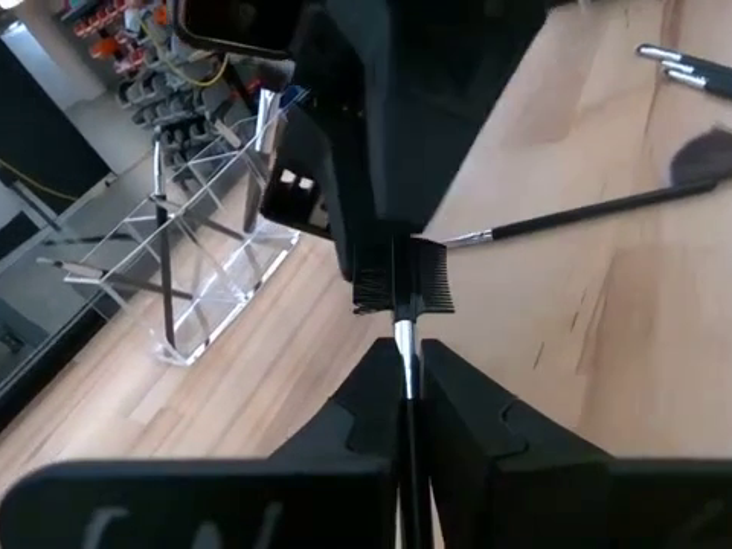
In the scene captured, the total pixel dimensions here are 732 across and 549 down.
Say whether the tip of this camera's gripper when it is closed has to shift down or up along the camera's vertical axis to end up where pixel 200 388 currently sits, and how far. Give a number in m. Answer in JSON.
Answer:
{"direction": "down", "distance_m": 0.047}

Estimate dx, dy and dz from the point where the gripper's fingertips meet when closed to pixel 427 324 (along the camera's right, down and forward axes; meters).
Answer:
(0.021, 0.005, 0.137)

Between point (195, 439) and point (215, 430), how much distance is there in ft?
0.041

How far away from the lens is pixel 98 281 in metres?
0.273

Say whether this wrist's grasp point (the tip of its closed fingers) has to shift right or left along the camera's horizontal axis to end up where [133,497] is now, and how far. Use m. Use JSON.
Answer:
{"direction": "left", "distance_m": 0.027}

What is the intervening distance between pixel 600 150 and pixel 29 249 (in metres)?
4.669

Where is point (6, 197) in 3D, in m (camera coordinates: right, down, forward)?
(-2.841, -0.608, 3.870)

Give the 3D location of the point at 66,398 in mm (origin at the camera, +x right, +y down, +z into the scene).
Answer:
(-218, 90, 355)

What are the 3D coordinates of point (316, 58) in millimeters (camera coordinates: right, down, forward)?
(-16, -72, 164)

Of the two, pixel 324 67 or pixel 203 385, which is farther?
pixel 203 385

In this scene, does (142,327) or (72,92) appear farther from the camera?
(72,92)

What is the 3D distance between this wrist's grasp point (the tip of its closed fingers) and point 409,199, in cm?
3.9

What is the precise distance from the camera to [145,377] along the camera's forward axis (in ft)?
1.073

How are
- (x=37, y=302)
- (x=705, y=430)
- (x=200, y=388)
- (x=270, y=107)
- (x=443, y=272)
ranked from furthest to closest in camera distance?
1. (x=37, y=302)
2. (x=270, y=107)
3. (x=200, y=388)
4. (x=705, y=430)
5. (x=443, y=272)

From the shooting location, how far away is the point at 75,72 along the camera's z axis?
167.12 inches

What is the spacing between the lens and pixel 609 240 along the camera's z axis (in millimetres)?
234

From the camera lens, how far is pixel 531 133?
0.338 meters

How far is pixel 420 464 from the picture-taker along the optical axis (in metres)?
0.088

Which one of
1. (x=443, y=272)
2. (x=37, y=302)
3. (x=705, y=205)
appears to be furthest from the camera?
(x=37, y=302)

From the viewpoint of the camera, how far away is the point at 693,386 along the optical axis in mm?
167

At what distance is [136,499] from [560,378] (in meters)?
0.184

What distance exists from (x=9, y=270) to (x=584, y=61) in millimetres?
4611

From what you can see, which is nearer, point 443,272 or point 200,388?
point 443,272

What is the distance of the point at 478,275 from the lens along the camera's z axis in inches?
10.12

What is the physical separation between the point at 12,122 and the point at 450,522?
190.39 inches

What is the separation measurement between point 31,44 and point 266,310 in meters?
4.968

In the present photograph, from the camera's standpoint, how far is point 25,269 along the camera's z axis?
3.753 metres
